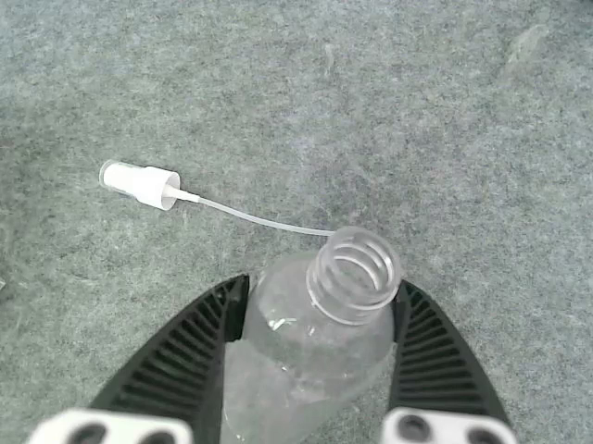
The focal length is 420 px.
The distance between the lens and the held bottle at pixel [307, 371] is 13 centimeters.
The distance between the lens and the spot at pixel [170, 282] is 25 centimeters.
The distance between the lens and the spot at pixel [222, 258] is 26 centimeters.
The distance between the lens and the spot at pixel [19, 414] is 22 centimeters.
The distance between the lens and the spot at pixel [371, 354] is 13 centimeters.
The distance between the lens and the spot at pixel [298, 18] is 35 centimeters.
